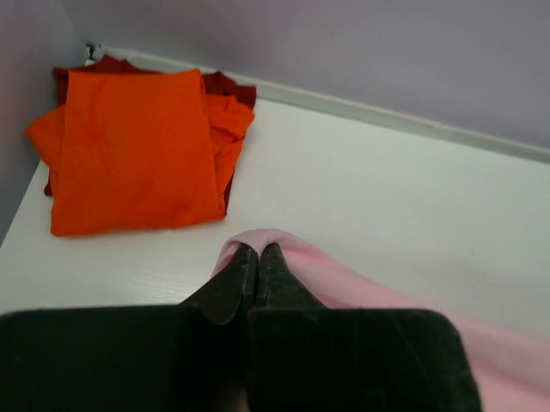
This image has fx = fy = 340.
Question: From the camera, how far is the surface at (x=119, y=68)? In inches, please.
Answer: 19.4 inches

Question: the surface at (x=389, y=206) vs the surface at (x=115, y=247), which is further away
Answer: The surface at (x=389, y=206)

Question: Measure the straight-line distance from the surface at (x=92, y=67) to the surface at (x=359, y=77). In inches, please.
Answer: 15.8 inches

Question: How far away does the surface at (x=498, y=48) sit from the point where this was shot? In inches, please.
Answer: 17.1 inches

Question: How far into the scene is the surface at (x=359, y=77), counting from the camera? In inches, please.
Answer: 20.6 inches

